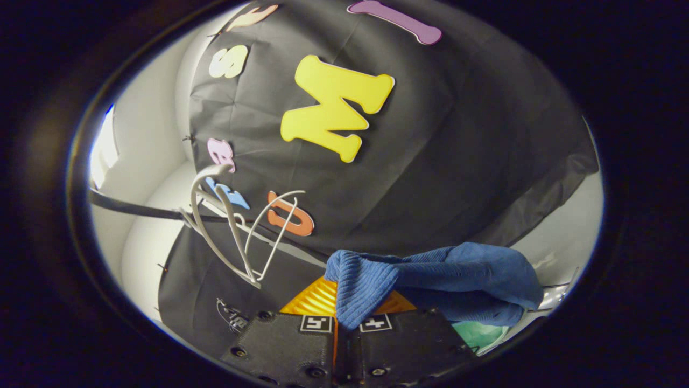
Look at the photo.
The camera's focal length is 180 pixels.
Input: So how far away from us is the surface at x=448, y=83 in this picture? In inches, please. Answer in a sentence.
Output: The surface at x=448, y=83 is at a depth of 12.2 in.
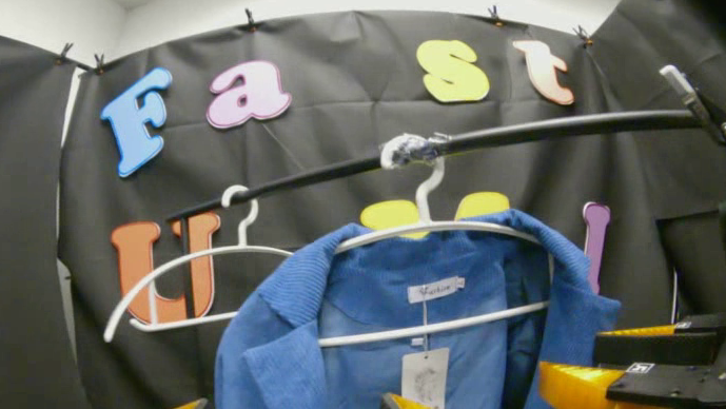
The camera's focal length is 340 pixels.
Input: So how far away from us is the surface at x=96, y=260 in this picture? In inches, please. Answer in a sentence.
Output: The surface at x=96, y=260 is at a depth of 24.7 in.
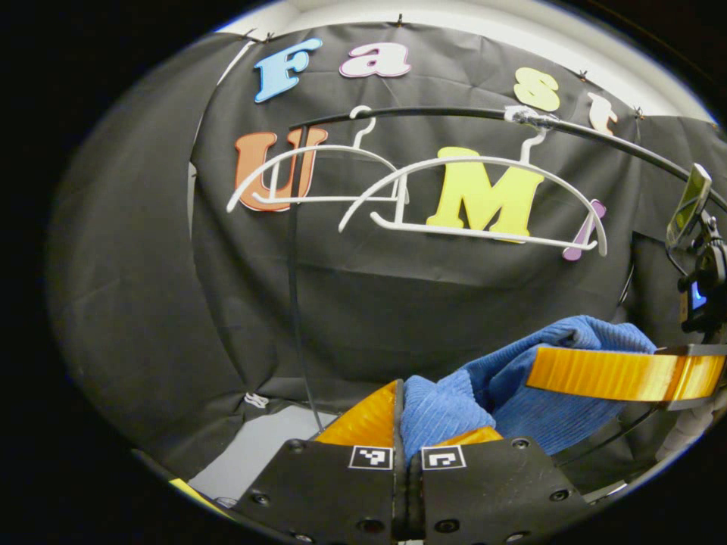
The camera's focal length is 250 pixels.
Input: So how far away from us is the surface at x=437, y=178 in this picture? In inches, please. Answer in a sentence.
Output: The surface at x=437, y=178 is at a depth of 23.1 in.
